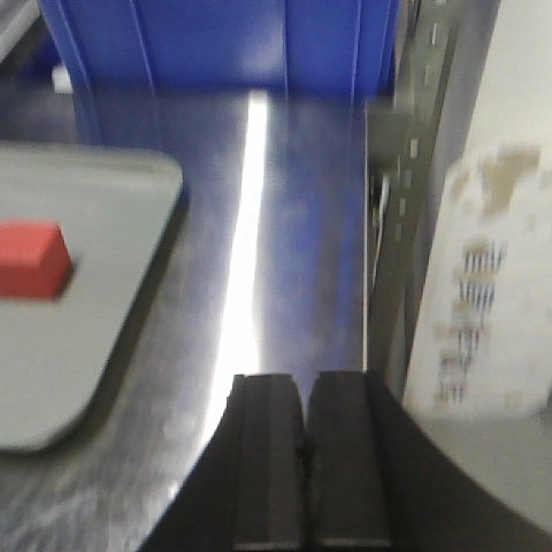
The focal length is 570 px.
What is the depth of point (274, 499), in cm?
8.2
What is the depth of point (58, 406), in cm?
29.7
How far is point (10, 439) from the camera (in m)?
0.275
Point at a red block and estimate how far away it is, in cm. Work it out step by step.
Pixel: (24, 261)
Opposite edges: (23, 297), (26, 221)
Span in the image = √((26 − 23)² + (297 − 221)²) = 76 px
Actual span ≈ 4.6 cm
Distance from the camera = focal length × actual span / span in the image = 570 × 4.6 / 76 = 34.5 cm
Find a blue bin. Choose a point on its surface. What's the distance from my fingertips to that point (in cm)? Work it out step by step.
Where the fingertips would meet: at (303, 398), depth ≈ 12.0 cm
Blue bin: at (311, 46), depth ≈ 53.9 cm
Forward = object depth − fingertip depth = 53.9 − 12.0 = 41.9 cm
Right of the fingertips ≈ 0.7 cm
Down from the fingertips ≈ -22.6 cm
Distance = √(forward² + right² + down²) = √(41.9² + 0.7² + (-22.6)²) = 47.6 cm
